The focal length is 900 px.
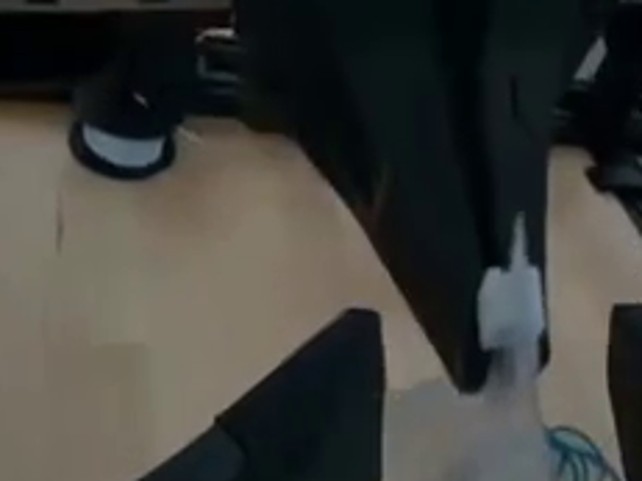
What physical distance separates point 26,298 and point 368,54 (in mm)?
373

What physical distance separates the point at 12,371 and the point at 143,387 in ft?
0.20

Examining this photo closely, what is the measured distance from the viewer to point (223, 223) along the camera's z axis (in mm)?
563

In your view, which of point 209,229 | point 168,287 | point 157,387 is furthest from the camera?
point 209,229

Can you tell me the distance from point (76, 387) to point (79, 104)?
0.20 meters

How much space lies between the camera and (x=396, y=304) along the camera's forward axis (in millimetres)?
550

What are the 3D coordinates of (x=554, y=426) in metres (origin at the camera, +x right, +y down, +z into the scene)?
(0.135, 0.106, 0.511)

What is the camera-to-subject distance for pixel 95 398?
1.485 ft

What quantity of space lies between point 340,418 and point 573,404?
1.581 feet

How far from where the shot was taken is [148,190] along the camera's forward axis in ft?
1.86

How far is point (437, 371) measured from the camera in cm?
52.0

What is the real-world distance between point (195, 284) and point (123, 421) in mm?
99

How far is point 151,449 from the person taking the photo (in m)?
0.44

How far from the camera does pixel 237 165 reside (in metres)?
0.60

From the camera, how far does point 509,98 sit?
5.96 inches

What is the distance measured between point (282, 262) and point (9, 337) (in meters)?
0.16

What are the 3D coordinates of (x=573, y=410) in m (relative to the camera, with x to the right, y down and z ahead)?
(0.150, 0.100, 0.524)

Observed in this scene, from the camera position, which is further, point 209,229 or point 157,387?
point 209,229

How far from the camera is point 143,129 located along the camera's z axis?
566 mm

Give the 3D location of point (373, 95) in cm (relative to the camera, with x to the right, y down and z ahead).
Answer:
(0.9, -2.5, 15.2)

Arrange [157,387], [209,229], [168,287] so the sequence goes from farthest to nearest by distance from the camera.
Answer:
[209,229], [168,287], [157,387]

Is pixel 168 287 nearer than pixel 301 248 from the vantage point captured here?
Yes
